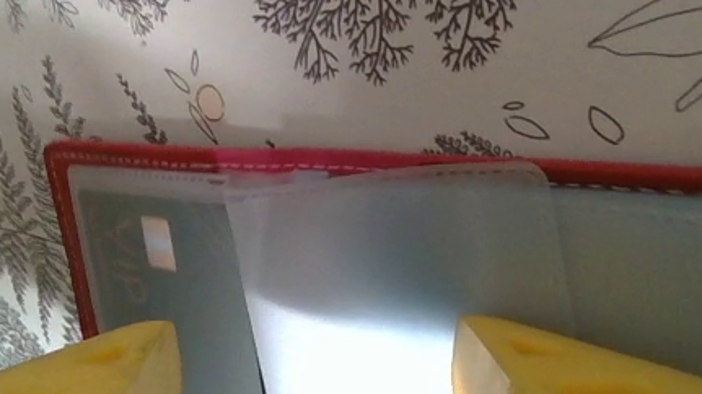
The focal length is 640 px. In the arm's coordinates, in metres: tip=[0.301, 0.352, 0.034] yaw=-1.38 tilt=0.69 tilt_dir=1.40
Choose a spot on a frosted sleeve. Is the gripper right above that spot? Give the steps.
Frosted sleeve: at (435, 220)
Where the gripper would land: (367, 308)
Offset right in the image ≈ 0.010 m
Offset up in the image ≈ 0.017 m
Image right, in the arm's axes = (cos(yaw), sin(yaw)) = (cos(-1.38), sin(-1.38)) = (0.190, -0.982)
Image up, in the arm's axes = (-sin(yaw), cos(yaw)) = (0.982, 0.190)
Move = offset right × image right + offset up × image up = 0.010 × (0.190, -0.982) + 0.017 × (0.982, 0.190) = (0.019, -0.007) m
Goal = tip + move = (0.301, 0.352) + (0.019, -0.007) = (0.320, 0.345) m
Length of the move = √(0.019² + (-0.007)²) = 0.02025 m
Lined up (within 0.02 m)? 0.02025 ≥ 0.02, so no
